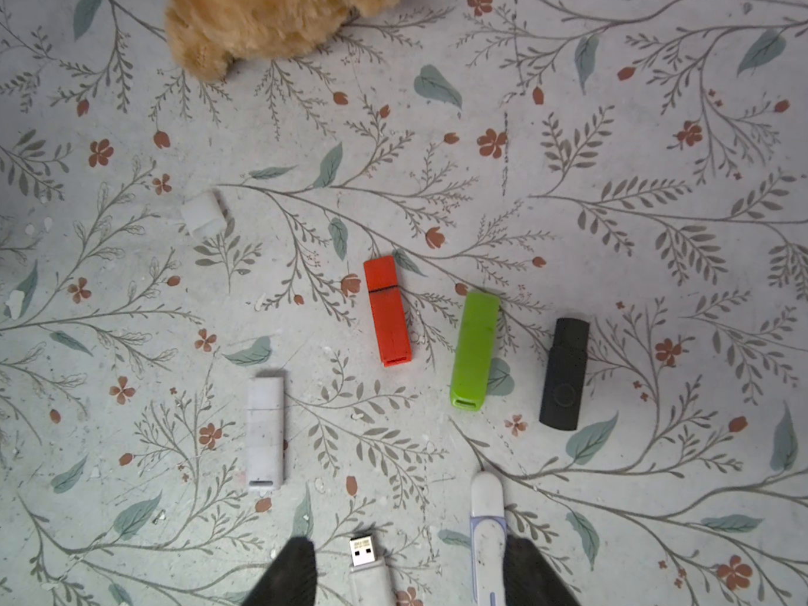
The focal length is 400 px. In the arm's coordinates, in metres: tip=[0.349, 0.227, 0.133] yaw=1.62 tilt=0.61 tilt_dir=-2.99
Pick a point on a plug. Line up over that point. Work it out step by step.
Plug: at (364, 552)
Where the gripper would land: (428, 473)
Offset right in the picture ~ -0.033 m
Offset up in the picture ~ -0.037 m
Picture right, in the arm's axes = (cos(yaw), sin(yaw)) = (cos(1.62), sin(1.62)) = (-0.049, 0.999)
Picture up, in the arm's axes = (-sin(yaw), cos(yaw)) = (-0.999, -0.049)
Move = offset right * picture right + offset up * picture up = -0.033 * (-0.049, 0.999) + (-0.037) * (-0.999, -0.049) = (0.039, -0.031) m
Goal = tip + move = (0.349, 0.227) + (0.039, -0.031) = (0.388, 0.196) m
Length of the move = sqrt(0.039**2 + (-0.031)**2) = 0.050 m
Already lined up (within 0.02 m)? 0.050 >= 0.02, so no
